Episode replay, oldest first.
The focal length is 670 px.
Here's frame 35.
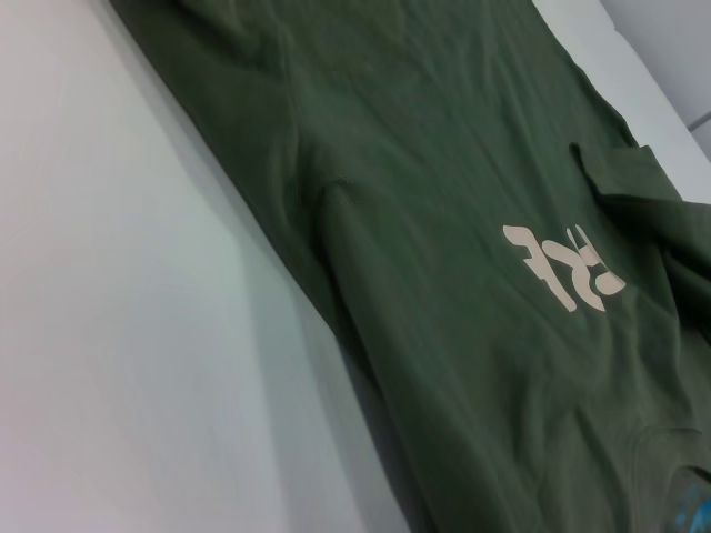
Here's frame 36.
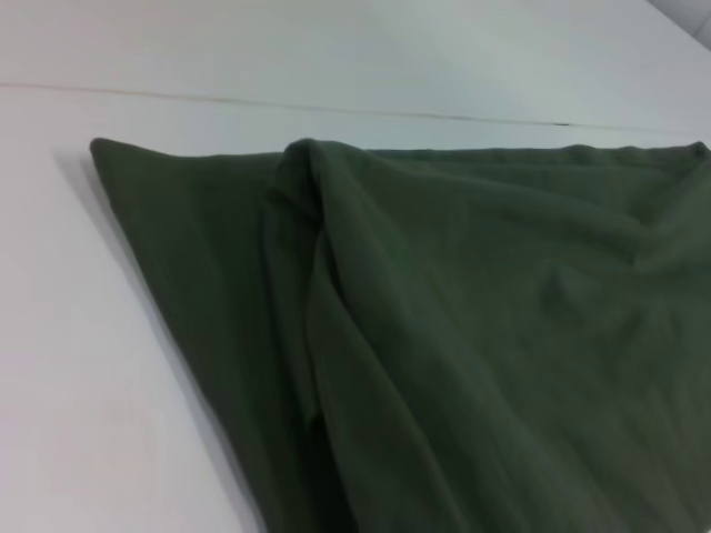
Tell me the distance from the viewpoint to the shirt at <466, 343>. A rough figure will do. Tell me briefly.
Looks like 303 mm.
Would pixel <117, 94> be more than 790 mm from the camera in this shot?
No.
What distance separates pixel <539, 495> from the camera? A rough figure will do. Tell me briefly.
Maybe 248 mm.
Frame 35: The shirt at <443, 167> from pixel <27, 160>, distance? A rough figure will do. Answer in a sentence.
I'd say 207 mm.
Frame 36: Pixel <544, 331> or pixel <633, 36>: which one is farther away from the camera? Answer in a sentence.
Pixel <633, 36> is more distant.
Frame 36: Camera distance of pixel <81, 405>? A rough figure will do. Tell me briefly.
Estimated at 218 mm.
